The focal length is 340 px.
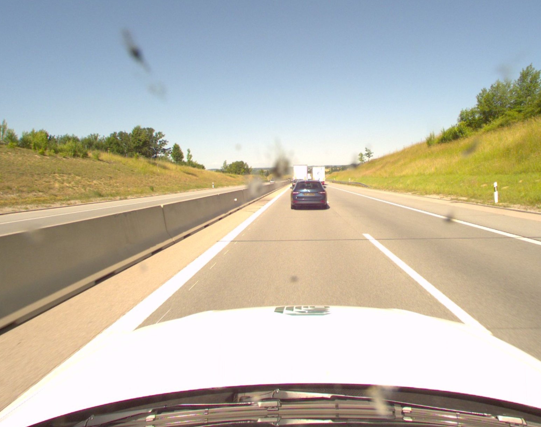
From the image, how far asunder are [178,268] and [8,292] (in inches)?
88.9

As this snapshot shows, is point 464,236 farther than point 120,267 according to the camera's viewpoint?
Yes

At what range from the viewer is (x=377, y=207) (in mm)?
16890

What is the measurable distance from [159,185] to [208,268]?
156 ft

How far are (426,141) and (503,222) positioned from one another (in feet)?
152

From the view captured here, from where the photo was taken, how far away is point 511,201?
15.9 m

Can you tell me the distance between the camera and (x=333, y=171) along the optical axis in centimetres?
6956

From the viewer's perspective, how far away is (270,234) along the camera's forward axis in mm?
9216

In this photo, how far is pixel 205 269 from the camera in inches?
234

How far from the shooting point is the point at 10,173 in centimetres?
2908

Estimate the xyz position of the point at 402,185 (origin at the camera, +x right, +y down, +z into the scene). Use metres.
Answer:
(14.43, -3.03, 35.80)

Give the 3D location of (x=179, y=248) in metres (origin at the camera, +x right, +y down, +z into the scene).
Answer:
(-2.02, 0.75, 7.96)

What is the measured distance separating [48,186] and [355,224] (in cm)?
2861

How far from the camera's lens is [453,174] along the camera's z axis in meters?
28.1

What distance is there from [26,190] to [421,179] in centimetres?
3473

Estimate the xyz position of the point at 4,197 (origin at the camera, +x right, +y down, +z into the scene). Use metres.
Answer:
(-17.85, -1.19, 24.52)

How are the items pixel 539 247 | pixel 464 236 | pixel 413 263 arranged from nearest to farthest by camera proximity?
pixel 413 263 < pixel 539 247 < pixel 464 236

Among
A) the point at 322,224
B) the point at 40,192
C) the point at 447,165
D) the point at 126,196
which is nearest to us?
the point at 322,224

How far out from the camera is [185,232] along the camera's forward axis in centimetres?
983

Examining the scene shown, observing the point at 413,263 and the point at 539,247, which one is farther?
the point at 539,247

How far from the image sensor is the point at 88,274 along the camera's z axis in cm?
556

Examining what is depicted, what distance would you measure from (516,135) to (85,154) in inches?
1949

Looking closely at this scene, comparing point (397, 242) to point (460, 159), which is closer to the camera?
point (397, 242)
